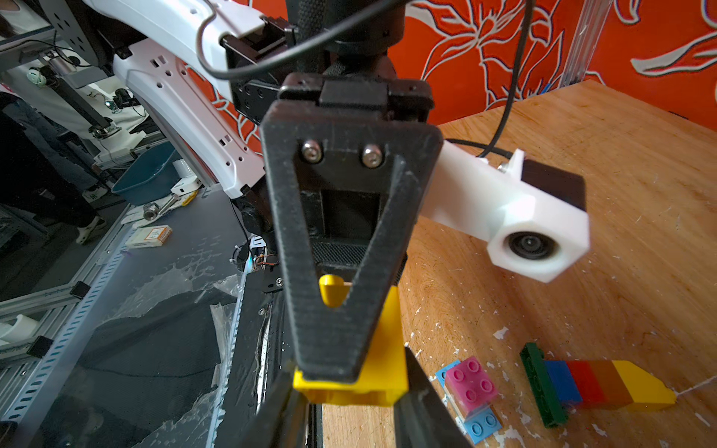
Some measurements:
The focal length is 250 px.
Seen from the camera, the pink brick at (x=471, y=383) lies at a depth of 22.5 centimetres.
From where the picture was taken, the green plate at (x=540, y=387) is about 24.7 centimetres away.
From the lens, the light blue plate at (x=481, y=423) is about 25.0 centimetres away.
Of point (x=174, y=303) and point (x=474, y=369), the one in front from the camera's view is point (x=474, y=369).
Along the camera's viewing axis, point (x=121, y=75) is 28.4 centimetres out.
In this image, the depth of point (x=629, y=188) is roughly 40.3 centimetres.
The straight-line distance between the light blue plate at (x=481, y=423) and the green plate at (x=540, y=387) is 6.7 centimetres.
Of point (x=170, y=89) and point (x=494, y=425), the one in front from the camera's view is point (x=494, y=425).
